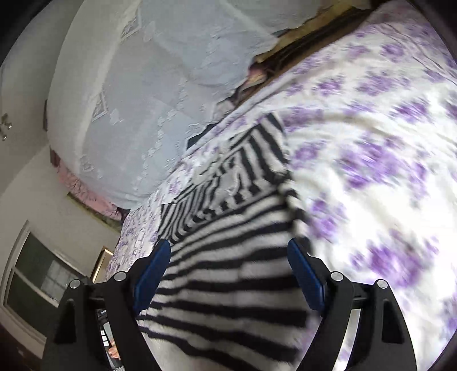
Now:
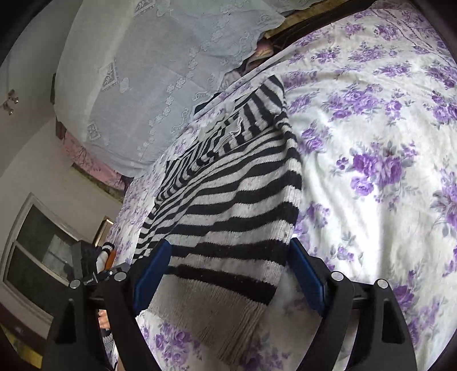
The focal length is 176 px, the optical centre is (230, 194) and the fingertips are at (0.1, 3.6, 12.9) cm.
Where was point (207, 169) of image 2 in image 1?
[204, 228]
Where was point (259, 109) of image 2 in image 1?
[258, 159]
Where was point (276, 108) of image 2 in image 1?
[278, 165]
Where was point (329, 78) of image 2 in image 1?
[338, 120]
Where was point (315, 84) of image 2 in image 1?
[322, 128]
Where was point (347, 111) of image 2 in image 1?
[366, 178]
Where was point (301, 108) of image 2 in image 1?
[307, 162]
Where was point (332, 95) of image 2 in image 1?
[344, 148]
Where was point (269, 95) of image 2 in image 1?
[268, 141]
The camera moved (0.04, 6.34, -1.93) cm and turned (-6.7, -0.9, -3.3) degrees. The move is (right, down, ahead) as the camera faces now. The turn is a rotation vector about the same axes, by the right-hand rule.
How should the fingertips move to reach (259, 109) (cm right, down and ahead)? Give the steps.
Match in image 1: (258, 159)
Lens distortion: too large to triangulate
Depth by eye: about 27.2 cm
Right of the camera: about 5.0 cm
Down from the camera: about -14.4 cm
Offset = (right, down, depth) - fingertips = (5.0, -14.4, 27.2) - (0.1, 3.6, 12.9) = (4.9, -18.0, 14.3) cm
Between the fingers? no
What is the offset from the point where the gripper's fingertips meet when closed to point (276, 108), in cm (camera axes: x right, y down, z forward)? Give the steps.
Match in image 1: (278, 165)
Lens distortion: too large to triangulate
Depth by eye: about 21.4 cm
Right of the camera: about 6.3 cm
Down from the camera: about -11.6 cm
Offset = (right, down, depth) - fingertips = (6.3, -11.6, 21.4) - (0.1, 3.6, 12.9) = (6.2, -15.2, 8.5) cm
Between the fingers? no
